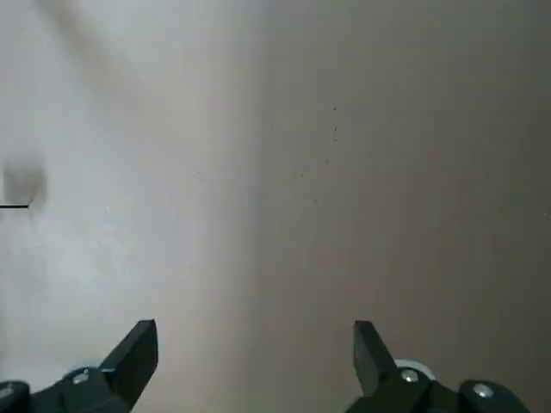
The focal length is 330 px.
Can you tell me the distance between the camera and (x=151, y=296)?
64.8 cm

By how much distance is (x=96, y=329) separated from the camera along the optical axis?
0.659m

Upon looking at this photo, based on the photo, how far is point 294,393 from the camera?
655mm

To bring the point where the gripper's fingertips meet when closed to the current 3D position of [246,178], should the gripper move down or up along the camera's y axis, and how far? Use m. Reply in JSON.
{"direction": "up", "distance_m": 0.109}

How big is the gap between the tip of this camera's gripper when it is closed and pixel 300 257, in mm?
480

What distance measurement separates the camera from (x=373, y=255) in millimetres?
626

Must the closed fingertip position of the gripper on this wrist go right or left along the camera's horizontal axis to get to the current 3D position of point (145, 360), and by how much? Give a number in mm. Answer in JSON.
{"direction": "left", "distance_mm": 42}

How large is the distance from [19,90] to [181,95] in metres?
0.308

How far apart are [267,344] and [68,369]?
40.8 cm

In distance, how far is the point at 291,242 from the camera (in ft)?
2.065

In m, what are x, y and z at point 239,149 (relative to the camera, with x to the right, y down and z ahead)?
(-0.068, -0.109, 0.617)

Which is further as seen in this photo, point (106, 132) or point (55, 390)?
point (106, 132)

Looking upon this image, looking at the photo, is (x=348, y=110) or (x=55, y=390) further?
(x=348, y=110)

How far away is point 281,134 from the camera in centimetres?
61.3

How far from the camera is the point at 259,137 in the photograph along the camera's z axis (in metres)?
0.614

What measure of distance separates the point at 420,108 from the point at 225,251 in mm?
446

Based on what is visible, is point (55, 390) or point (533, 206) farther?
point (533, 206)

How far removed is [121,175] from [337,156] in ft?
1.332

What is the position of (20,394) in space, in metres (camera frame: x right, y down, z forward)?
(-0.070, 0.051, 0.091)

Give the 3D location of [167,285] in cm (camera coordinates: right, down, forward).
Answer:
(-21.2, 15.0, 64.5)

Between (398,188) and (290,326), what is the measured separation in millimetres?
332

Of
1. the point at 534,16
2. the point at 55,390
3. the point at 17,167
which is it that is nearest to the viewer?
the point at 55,390

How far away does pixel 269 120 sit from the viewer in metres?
0.611

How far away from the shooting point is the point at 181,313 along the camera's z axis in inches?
25.57

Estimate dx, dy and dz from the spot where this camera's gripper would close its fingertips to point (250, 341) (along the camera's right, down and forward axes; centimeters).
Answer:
(-4.2, 20.6, 49.3)

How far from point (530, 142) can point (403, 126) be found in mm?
232

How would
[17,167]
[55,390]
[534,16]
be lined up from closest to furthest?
[55,390], [534,16], [17,167]
